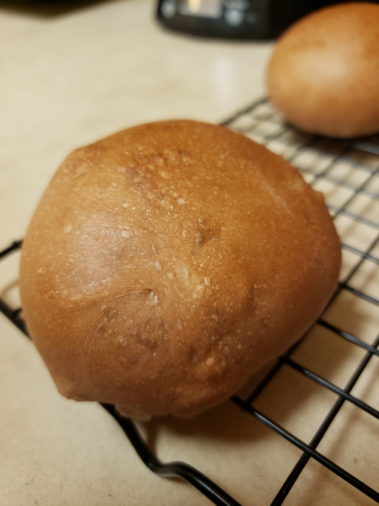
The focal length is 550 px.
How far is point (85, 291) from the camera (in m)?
0.17
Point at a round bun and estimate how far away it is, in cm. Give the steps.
Position in the image: (173, 267)
Endpoints: (32, 333), (320, 196)
Span in pixels = sqrt((320 - 32)^2 + (333 - 196)^2) = 319 px
Real span ≈ 10.3 cm
Distance = focal length * real span / span in pixels = 550 * 10.3 / 319 = 17.8 cm
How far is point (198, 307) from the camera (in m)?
0.17
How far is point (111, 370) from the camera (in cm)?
16.9
